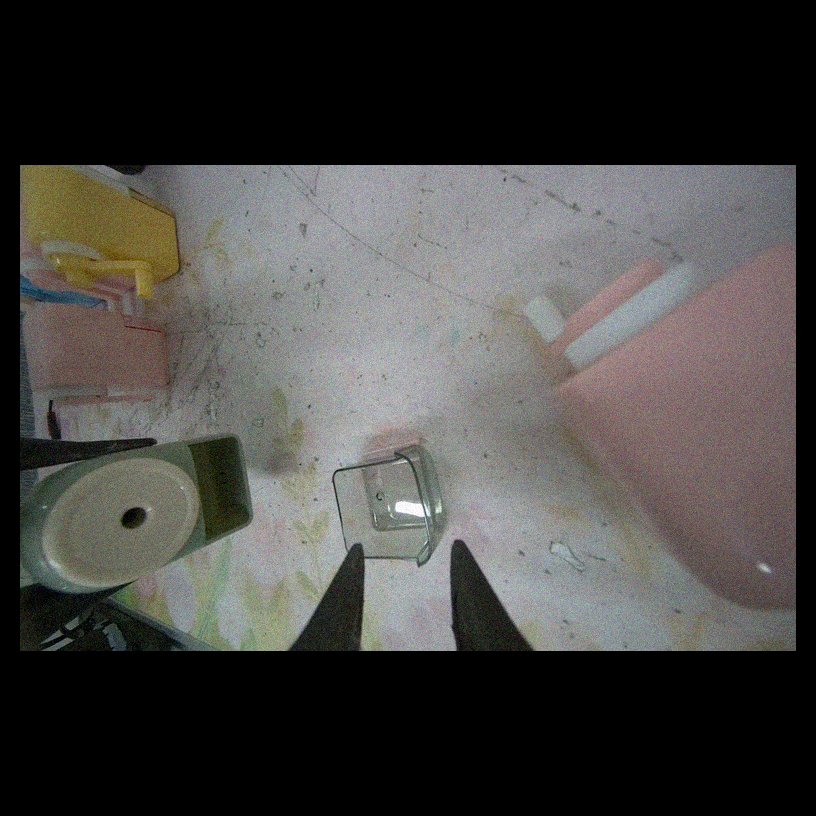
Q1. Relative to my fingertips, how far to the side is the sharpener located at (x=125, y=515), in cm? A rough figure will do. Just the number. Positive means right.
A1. -12

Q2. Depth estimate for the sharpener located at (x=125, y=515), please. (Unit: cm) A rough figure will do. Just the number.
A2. 12

